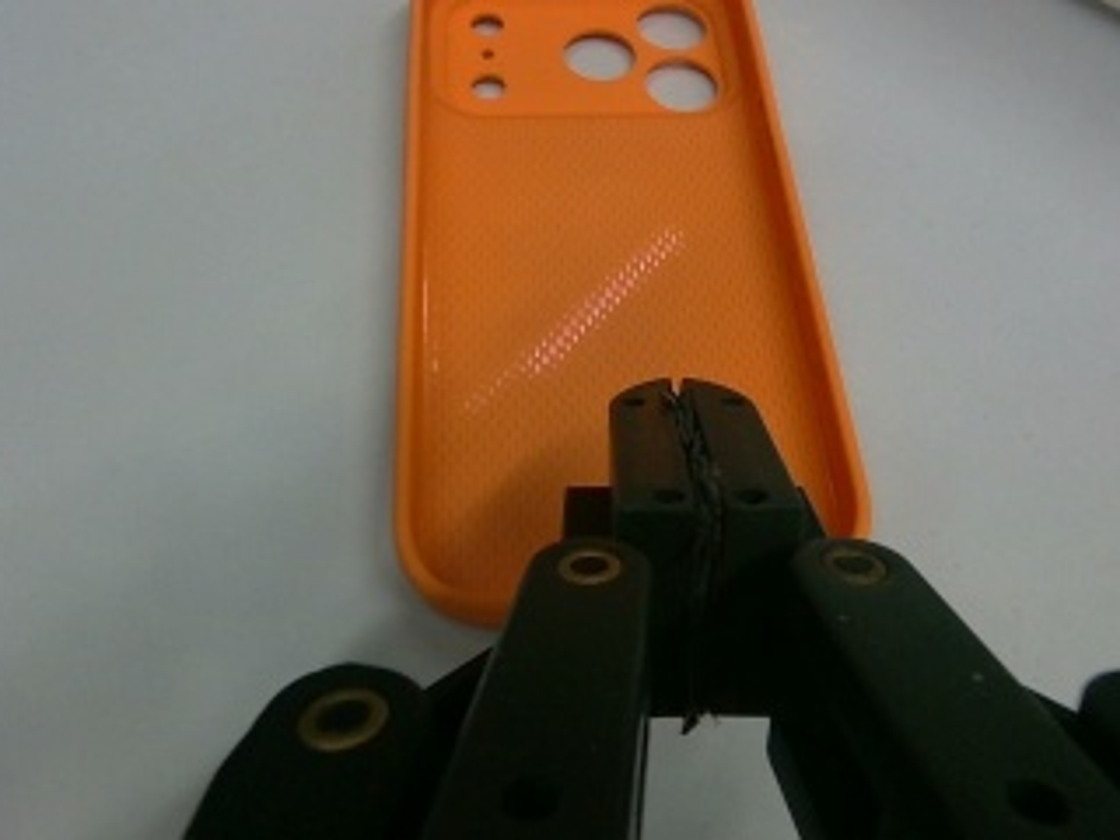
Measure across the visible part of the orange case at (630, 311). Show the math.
True span ≈ 7.7 cm
Opposite edges: (404, 311), (820, 311)
Apparent span = 820 − 404 = 416 px
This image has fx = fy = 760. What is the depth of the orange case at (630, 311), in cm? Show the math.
Depth = focal length × true span / apparent span = 760 × 7.7 / 416 = 14.1 cm
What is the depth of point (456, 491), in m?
0.127
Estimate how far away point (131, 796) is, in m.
0.106
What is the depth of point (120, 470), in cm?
12.6
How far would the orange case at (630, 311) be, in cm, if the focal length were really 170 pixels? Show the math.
Depth = focal length × true span / apparent span = 170 × 7.7 / 416 = 3.1 cm
